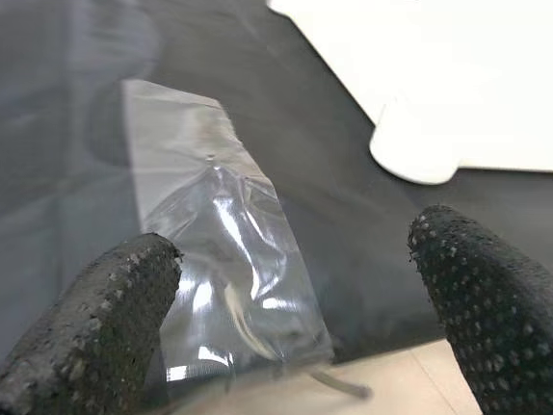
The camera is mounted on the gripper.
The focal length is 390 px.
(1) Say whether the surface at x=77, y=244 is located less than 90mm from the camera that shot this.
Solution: No.
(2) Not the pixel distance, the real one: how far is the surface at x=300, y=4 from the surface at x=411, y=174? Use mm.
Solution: 265
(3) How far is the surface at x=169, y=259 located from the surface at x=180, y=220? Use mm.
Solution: 91
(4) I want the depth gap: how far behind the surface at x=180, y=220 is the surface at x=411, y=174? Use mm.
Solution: 60
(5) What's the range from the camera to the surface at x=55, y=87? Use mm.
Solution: 246
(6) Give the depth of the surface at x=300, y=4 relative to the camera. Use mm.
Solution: 416
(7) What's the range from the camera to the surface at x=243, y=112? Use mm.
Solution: 272
